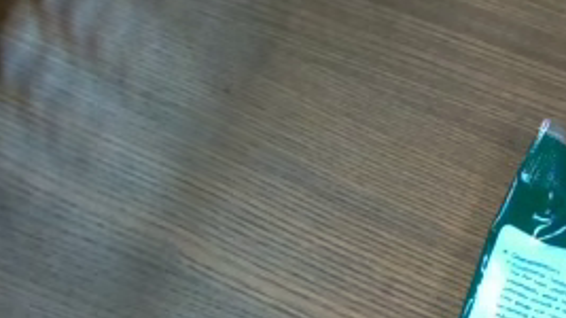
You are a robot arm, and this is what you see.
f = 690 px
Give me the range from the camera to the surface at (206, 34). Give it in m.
It's roughly 0.314 m from the lens.

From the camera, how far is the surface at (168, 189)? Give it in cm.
Somewhere near 29.7 cm.

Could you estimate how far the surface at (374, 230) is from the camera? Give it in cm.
It's about 28.2 cm away.

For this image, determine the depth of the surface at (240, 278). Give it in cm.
About 28.4 cm.

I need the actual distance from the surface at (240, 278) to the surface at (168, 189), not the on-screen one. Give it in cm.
It comes to 4.7 cm.

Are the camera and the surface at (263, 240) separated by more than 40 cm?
no

